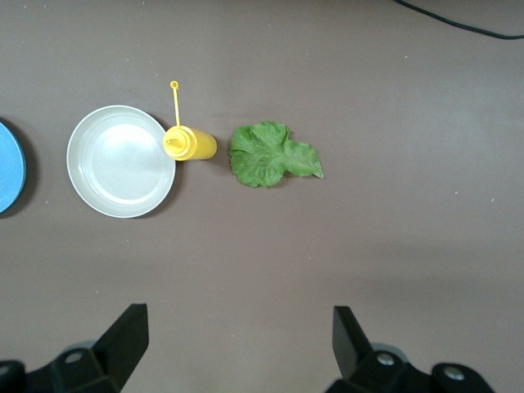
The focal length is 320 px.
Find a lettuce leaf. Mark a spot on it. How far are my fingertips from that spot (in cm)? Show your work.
Where the fingertips would meet: pixel (243, 313), depth ≈ 16.4 cm
Lettuce leaf: pixel (263, 151), depth ≈ 55.5 cm
Forward = object depth − fingertip depth = 55.5 − 16.4 = 39.1 cm
Right of the fingertips ≈ 0.9 cm
Down from the fingertips ≈ -14.0 cm
Straight-line distance = √(forward² + right² + down²) = √(39.1² + 0.9² + (-14.0)²) = 41.5 cm
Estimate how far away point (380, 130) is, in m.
0.551
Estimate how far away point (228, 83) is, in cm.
55.7
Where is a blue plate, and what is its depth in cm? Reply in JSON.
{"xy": [11, 155], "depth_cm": 57.8}
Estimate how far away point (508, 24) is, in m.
0.521
